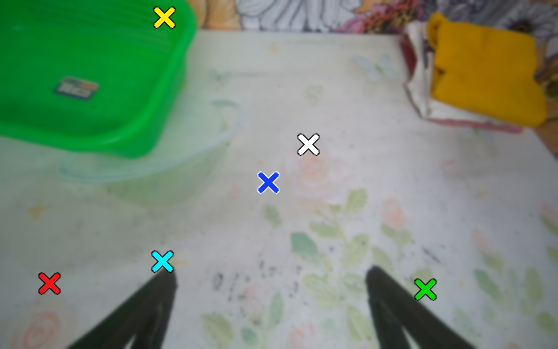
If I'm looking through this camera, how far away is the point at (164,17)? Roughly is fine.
12 inches.
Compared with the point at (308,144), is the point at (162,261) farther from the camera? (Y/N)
N.
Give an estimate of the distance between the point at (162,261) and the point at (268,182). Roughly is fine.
7 inches.
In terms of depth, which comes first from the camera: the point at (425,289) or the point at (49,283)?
The point at (49,283).
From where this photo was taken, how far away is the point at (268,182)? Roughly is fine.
12 inches.
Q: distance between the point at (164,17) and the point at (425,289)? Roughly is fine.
22 inches.
